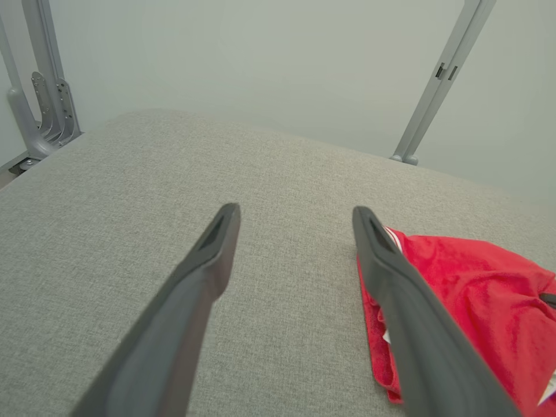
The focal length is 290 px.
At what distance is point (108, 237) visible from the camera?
0.260 metres

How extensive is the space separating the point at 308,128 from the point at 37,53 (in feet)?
2.296

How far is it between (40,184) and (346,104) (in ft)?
2.153

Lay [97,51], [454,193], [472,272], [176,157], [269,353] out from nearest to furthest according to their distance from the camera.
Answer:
1. [269,353]
2. [472,272]
3. [176,157]
4. [454,193]
5. [97,51]

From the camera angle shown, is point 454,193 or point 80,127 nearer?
point 454,193

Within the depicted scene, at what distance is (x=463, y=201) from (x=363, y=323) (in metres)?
0.286

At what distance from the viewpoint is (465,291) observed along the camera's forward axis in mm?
239

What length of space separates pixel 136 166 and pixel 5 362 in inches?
8.73

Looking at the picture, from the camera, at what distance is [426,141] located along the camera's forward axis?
77.5 cm

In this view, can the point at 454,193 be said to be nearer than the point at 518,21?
Yes

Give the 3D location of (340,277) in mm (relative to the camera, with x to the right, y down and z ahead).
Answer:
(59, 64, 265)

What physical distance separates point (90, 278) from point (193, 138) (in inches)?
9.57

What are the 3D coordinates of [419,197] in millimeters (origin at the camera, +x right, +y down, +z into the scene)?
(199, -16, 390)

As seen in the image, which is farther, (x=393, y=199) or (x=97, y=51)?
(x=97, y=51)

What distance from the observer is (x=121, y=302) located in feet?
0.723

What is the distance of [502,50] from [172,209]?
0.808 metres

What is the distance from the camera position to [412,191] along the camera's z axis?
1.307 feet

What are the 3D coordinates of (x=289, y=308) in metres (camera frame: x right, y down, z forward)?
(0.010, 0.083, 0.236)

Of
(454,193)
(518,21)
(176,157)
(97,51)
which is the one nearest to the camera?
(176,157)

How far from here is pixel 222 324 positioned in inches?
8.67

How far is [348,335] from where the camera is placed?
228 millimetres

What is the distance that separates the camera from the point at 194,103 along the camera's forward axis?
763 mm

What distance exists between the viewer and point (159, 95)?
75.9cm
